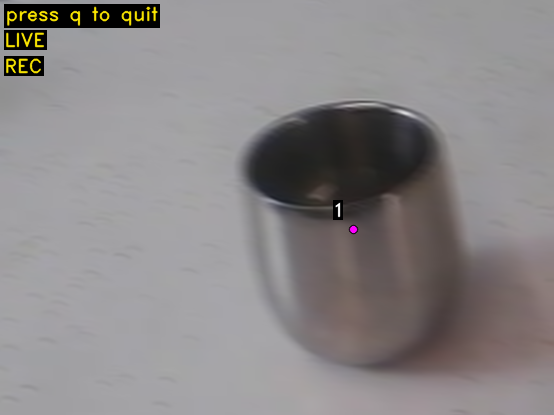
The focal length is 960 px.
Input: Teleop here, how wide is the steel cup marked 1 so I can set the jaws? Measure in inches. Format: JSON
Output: {"value_in": 2.9}
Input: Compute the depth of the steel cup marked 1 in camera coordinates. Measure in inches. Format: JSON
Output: {"value_in": 12.0}
